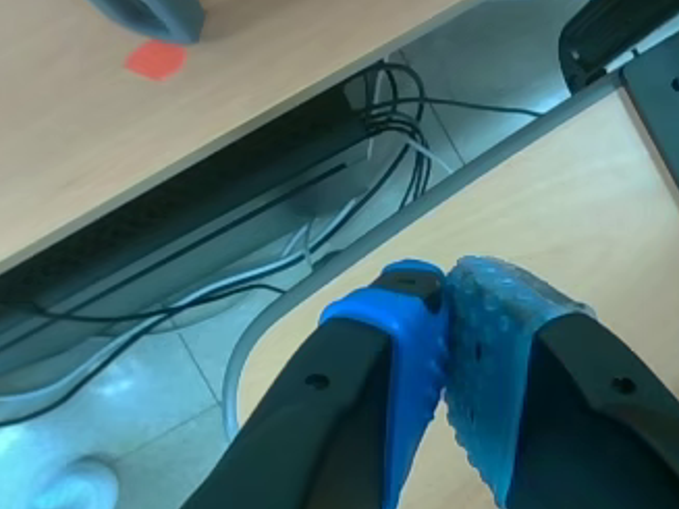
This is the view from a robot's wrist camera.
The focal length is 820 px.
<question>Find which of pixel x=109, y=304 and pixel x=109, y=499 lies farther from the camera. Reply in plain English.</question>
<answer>Between pixel x=109, y=304 and pixel x=109, y=499, the greater distance from the camera belongs to pixel x=109, y=499.</answer>
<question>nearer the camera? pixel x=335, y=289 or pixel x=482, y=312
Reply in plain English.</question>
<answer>Comparing pixel x=335, y=289 and pixel x=482, y=312, the smaller distance from the camera belongs to pixel x=482, y=312.</answer>
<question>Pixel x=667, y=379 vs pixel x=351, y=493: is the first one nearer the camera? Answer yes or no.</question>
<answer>No.</answer>
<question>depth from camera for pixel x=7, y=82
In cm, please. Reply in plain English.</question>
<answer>In this image, the depth of pixel x=7, y=82 is roughly 40.7 cm.</answer>
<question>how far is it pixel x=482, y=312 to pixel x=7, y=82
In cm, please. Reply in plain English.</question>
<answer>Pixel x=7, y=82 lies at a distance from pixel x=482, y=312 of about 35.7 cm.</answer>
